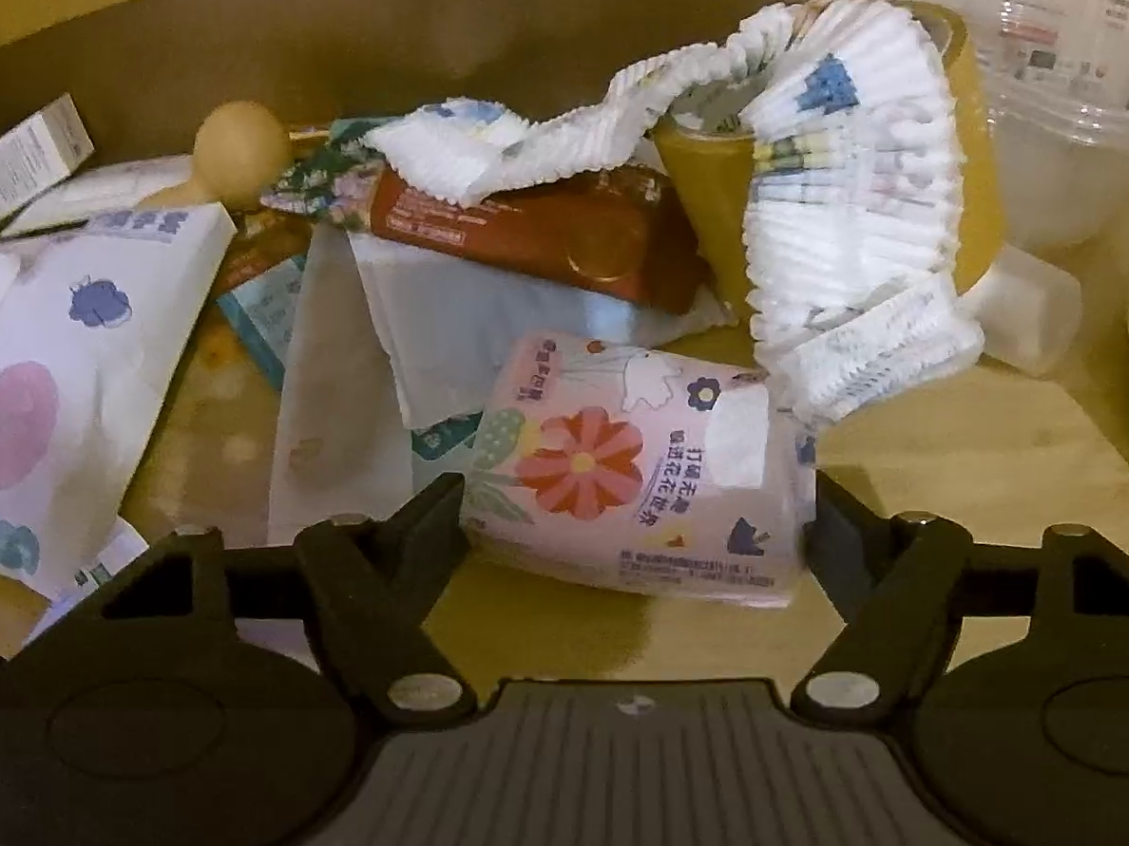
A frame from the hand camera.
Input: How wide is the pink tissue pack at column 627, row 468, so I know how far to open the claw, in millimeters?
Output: 64mm
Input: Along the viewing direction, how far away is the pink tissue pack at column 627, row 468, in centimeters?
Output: 12.7cm
